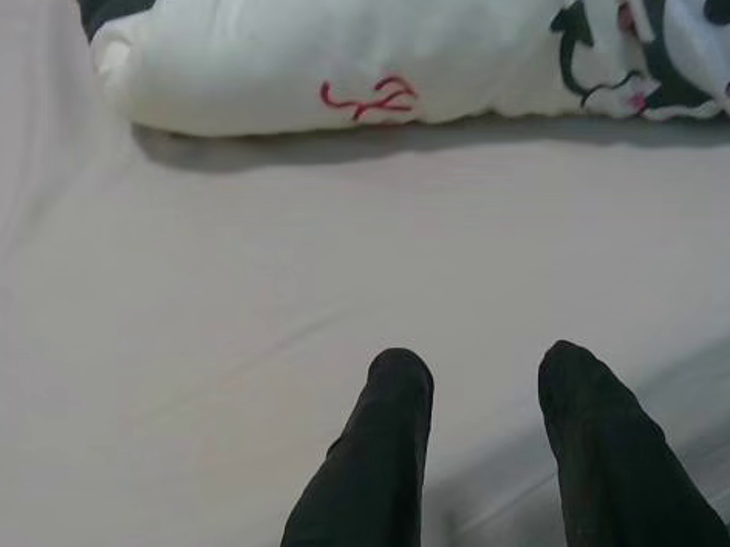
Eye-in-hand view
Out of the point at column 84, row 266 and the point at column 506, row 323, closest to the camera is the point at column 506, row 323.
The straight-line distance between the point at column 286, row 25 and the point at column 146, row 300 is 5.6 inches.
In camera coordinates, the point at column 173, row 22 has a depth of 12.2 inches.
